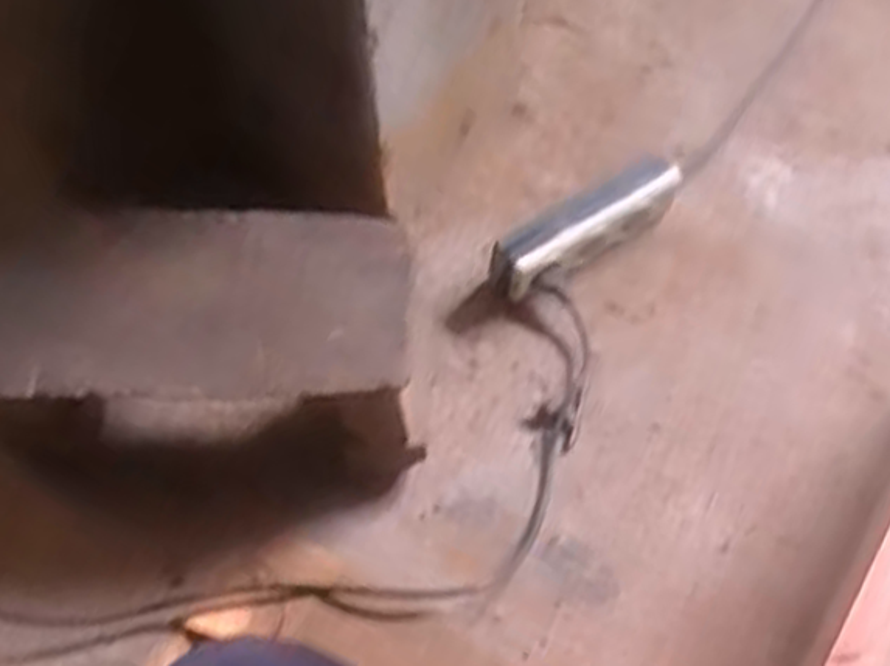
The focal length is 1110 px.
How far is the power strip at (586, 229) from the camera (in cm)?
99.0
